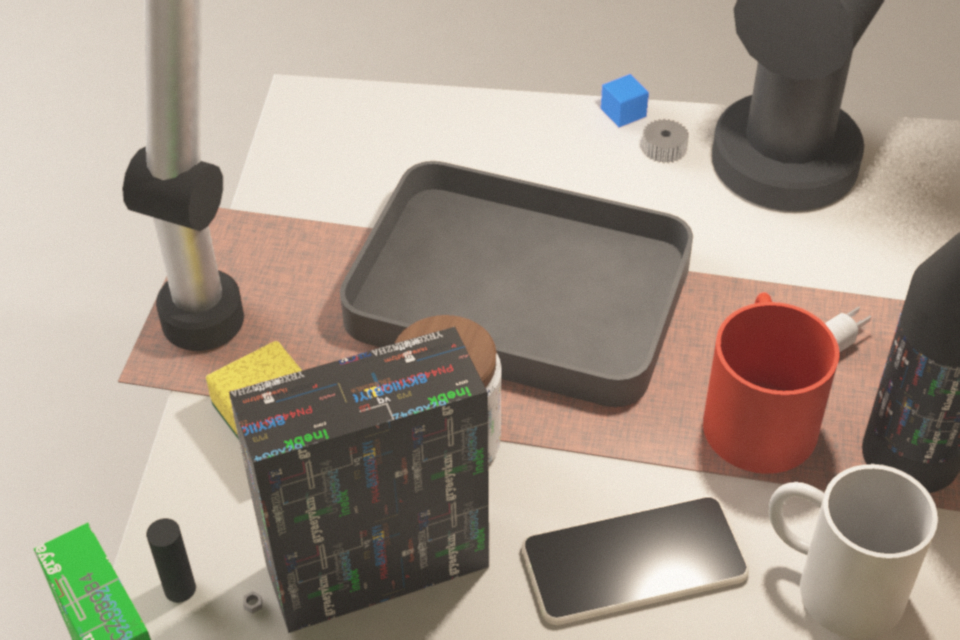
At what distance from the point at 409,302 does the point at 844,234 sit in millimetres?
393

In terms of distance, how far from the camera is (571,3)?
9.310 ft

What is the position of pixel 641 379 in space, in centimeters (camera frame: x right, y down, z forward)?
(12.8, 4.7, 118.2)

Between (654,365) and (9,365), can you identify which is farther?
(9,365)

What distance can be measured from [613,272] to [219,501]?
0.393 m

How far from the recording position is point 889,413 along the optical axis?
3.600 feet

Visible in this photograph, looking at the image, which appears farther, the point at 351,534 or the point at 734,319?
the point at 734,319

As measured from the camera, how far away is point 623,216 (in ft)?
4.296

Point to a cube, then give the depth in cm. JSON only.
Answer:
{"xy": [624, 100], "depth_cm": 140.1}

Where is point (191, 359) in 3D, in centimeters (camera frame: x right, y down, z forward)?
(-23.9, 3.3, 123.4)

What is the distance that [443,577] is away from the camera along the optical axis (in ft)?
3.563

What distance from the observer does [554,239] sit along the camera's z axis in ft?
4.326

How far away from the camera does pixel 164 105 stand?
1.087 m

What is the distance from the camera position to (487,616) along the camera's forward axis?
1073 millimetres

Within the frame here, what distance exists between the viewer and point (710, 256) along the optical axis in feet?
4.296

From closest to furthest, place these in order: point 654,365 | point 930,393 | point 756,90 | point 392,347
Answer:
point 392,347 → point 930,393 → point 654,365 → point 756,90

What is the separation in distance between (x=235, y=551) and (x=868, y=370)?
52.8cm

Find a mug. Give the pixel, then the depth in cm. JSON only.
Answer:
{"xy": [850, 572], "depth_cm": 100.3}

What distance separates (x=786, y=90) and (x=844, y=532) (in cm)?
40.2
